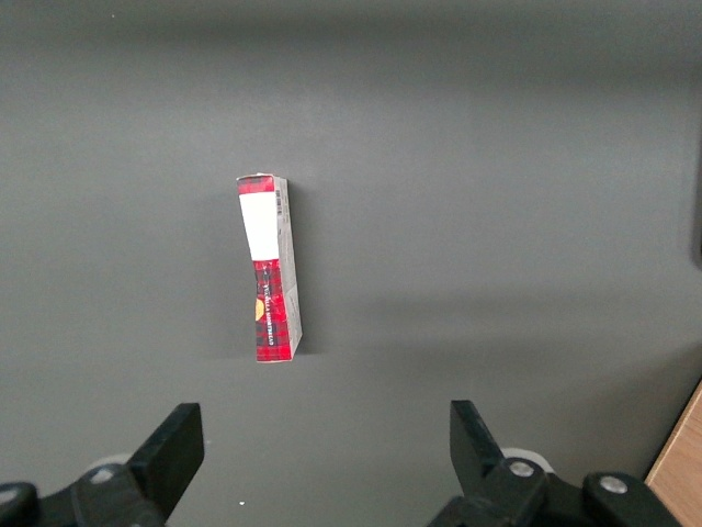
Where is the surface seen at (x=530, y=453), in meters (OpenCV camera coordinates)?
(0.240, 0.252, 0.577)

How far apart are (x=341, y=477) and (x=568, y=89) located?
1.896 ft

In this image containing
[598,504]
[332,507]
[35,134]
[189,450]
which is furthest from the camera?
[332,507]

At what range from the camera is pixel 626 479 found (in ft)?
0.307

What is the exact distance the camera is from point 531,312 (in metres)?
0.546

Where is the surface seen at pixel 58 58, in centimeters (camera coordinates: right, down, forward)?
(-34.2, -24.4, 49.0)

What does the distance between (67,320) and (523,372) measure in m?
0.600

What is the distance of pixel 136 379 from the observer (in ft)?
1.849

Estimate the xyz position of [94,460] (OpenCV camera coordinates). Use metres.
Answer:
(-0.374, 0.276, 0.610)

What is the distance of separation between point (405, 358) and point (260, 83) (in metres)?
0.383

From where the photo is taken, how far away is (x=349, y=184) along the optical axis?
20.32 inches

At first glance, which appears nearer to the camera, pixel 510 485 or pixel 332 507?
pixel 510 485

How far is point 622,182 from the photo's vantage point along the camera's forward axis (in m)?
0.516

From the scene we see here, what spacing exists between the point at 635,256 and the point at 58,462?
0.819 metres

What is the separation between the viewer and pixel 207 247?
530 millimetres

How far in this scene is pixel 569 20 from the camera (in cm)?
48.1

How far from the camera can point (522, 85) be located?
494mm

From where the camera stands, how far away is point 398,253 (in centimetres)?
53.2

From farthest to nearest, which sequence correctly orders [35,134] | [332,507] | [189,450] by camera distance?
[332,507] > [35,134] > [189,450]

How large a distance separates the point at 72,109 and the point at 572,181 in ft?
1.981

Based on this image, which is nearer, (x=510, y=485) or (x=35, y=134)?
(x=510, y=485)

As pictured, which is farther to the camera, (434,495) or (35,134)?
(434,495)

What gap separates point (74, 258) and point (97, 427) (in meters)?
0.234
